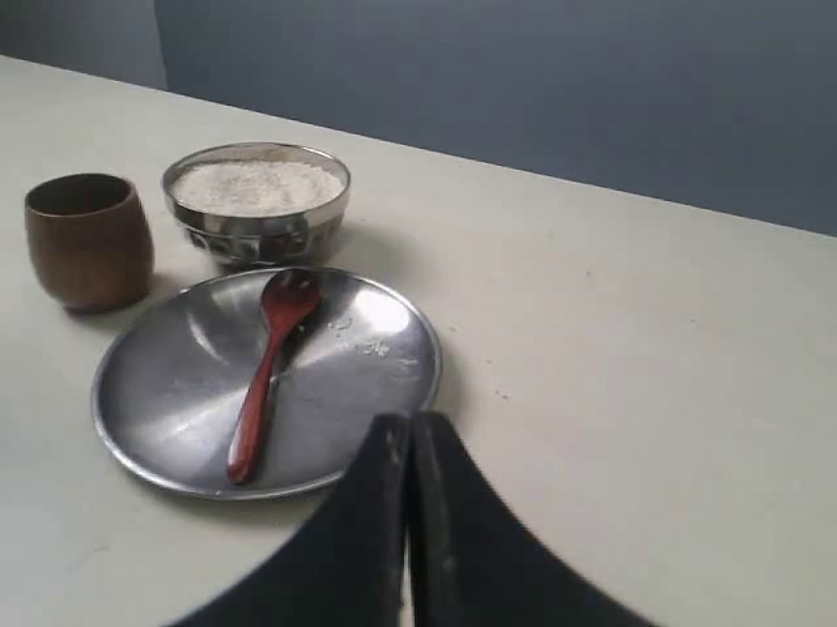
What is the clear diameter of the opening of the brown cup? Roughly 6.4 cm.
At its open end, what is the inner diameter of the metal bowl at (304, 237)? Roughly 13.6 cm.
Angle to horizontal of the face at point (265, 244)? Roughly 75 degrees.
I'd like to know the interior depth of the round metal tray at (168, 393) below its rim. Roughly 1.6 cm.
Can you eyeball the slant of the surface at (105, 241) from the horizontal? Roughly 90 degrees.
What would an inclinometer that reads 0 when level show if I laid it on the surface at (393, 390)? Roughly 13 degrees.
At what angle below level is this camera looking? Roughly 35 degrees.
